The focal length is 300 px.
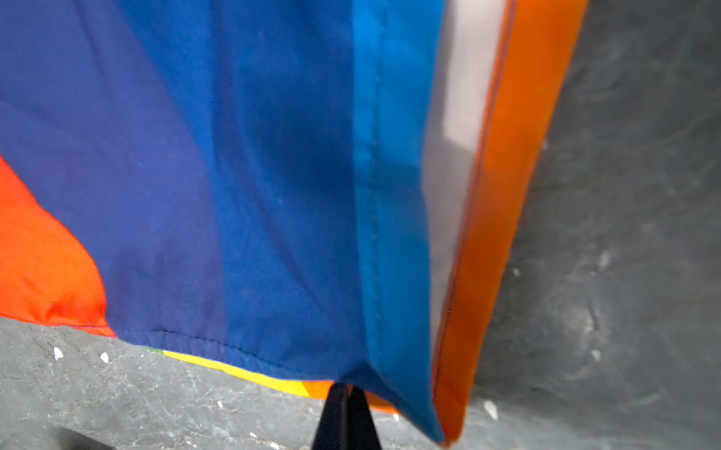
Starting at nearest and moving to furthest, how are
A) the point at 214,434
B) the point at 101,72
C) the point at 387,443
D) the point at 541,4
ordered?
the point at 541,4
the point at 101,72
the point at 387,443
the point at 214,434

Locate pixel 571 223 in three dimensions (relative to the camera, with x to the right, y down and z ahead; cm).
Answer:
(5.0, 0.0, 7.5)

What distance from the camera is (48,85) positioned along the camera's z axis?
10.0 cm

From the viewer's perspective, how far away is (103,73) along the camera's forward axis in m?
0.089

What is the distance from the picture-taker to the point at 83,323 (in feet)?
0.459

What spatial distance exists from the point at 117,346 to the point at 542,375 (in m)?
0.197

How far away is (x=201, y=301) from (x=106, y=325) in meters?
0.065

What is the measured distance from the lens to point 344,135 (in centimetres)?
7.4

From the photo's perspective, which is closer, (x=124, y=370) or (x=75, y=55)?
(x=75, y=55)

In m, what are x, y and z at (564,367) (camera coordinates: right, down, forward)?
(0.055, 0.037, 0.084)

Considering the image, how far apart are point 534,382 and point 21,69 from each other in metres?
0.196

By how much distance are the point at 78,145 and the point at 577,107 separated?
15.3 centimetres

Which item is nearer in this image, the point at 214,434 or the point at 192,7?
the point at 192,7

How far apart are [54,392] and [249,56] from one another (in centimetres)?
27.5

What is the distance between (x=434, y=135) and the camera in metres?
0.075

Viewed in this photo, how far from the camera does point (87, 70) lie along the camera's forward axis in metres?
0.092

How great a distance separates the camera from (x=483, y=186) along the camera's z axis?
2.97 inches

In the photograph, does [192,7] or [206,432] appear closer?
[192,7]

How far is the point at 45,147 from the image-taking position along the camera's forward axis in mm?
112

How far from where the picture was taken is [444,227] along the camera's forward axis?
0.083 metres

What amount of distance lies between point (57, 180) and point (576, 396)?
194 millimetres

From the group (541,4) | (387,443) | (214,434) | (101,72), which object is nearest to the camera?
(541,4)

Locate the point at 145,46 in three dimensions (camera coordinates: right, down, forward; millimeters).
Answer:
(-60, -47, 82)
